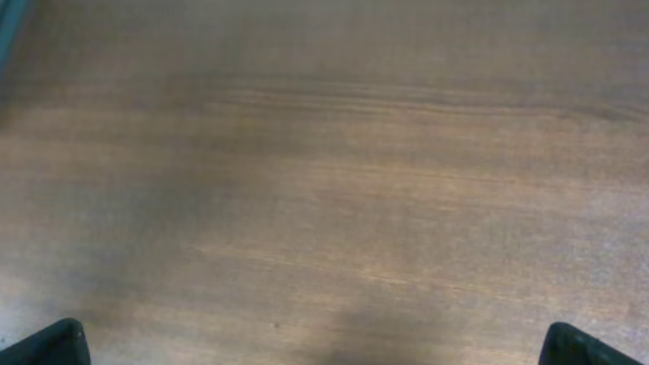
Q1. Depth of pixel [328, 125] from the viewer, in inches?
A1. Somewhere near 19.9 inches.

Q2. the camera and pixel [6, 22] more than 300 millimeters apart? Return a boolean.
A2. true

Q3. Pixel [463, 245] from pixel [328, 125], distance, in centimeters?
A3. I get 18.8 centimeters.

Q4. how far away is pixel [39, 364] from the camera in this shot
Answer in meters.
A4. Estimated at 0.078 meters.

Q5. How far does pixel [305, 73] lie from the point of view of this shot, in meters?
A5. That's 0.537 meters.

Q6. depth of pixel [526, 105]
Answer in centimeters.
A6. Estimated at 46.8 centimeters.

